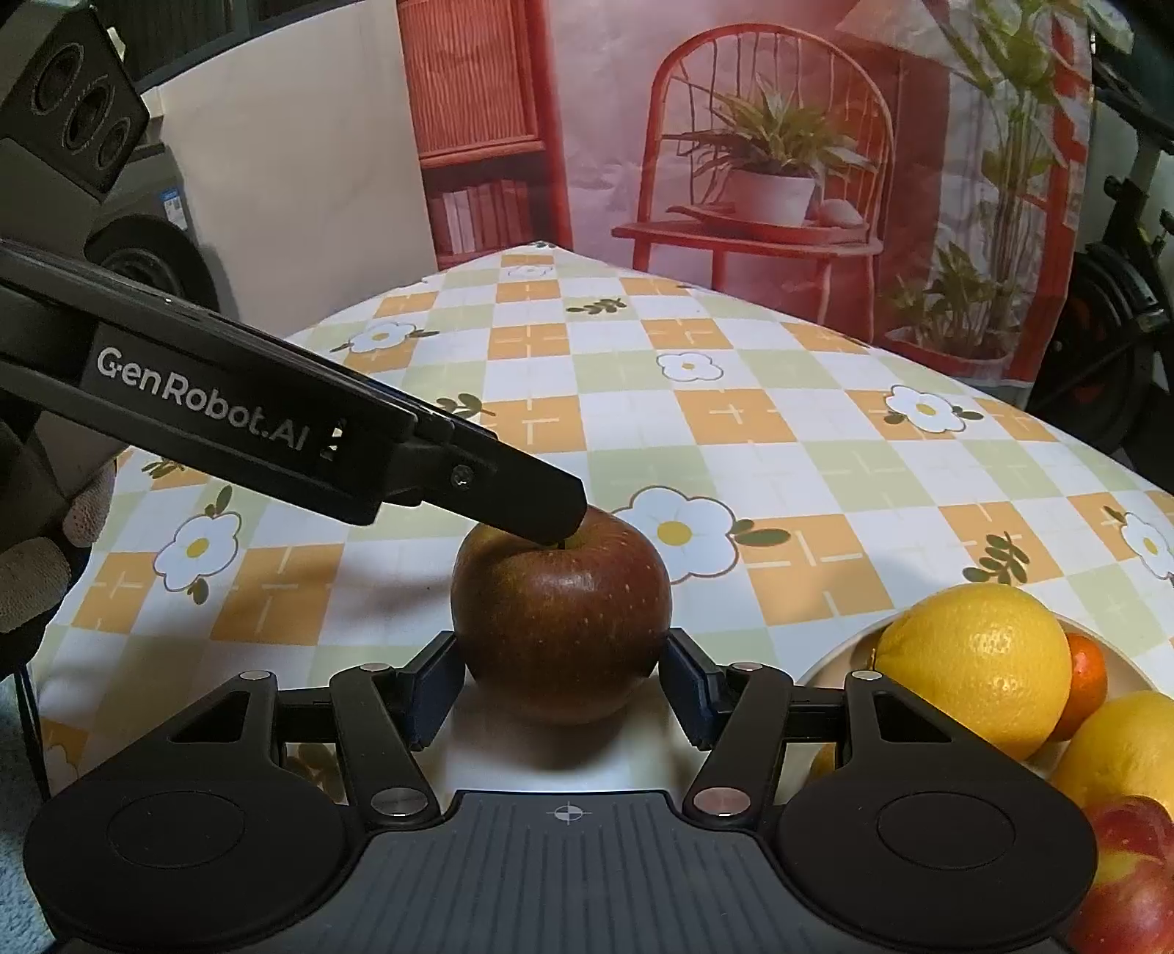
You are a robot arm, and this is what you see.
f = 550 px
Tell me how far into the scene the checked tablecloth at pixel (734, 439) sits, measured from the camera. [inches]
10.5 in
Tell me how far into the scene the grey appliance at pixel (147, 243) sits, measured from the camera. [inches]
29.9 in
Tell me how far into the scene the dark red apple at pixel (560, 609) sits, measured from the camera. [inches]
4.5 in
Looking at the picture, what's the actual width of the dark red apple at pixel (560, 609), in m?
0.052 m
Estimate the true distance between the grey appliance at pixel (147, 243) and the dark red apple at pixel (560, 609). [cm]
119.8 cm
